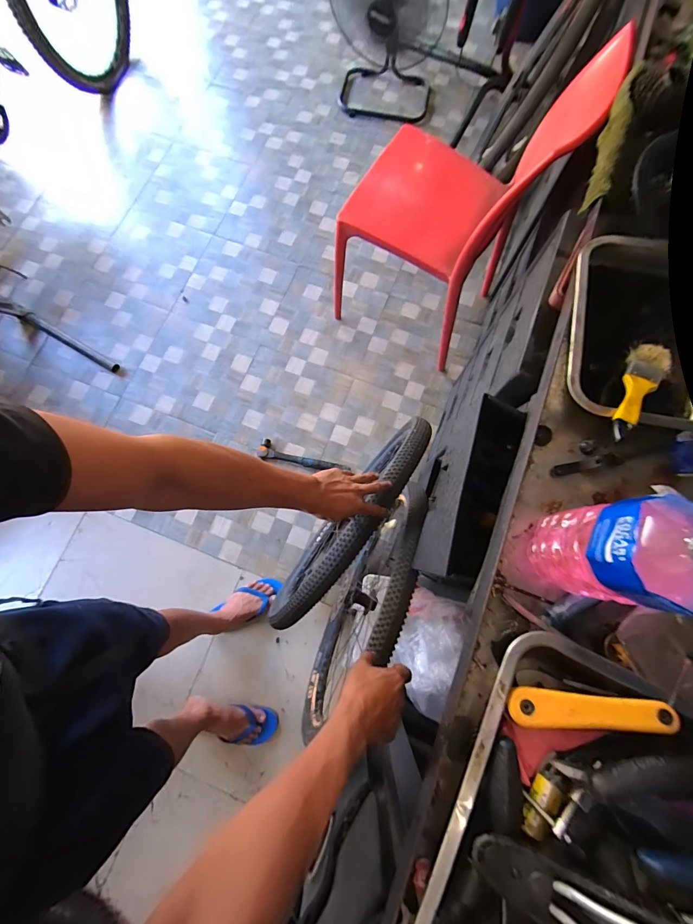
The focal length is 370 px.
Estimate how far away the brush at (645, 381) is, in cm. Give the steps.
Edges: (657, 344), (622, 422)
Physical size across the view ≈ 10.4 cm
Size in pixels = sqrt((657 - 622)^2 + (422 - 344)^2) = 85 px
Depth = focal length * physical size / size in pixels = 370 * 10.4 / 85 = 45.3 cm
